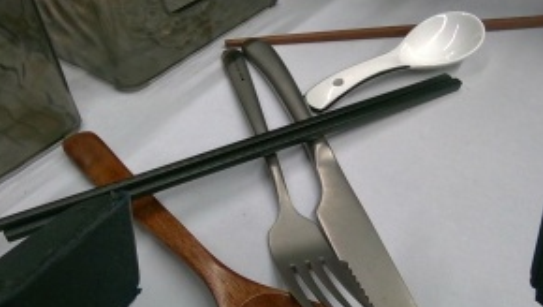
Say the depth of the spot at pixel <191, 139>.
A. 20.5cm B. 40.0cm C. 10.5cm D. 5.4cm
A
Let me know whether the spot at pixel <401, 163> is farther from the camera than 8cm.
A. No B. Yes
B
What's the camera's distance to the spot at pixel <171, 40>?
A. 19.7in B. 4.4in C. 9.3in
C
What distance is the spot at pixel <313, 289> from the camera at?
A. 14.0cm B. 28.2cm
A
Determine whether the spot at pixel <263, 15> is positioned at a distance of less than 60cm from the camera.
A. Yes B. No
A
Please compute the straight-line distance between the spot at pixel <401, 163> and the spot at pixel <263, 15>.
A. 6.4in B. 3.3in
A
